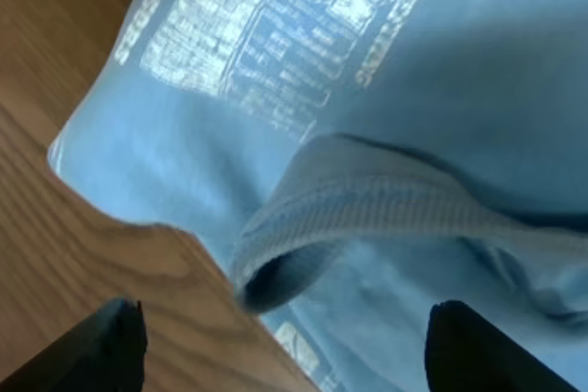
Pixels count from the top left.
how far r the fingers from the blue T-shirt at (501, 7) About 84 millimeters.
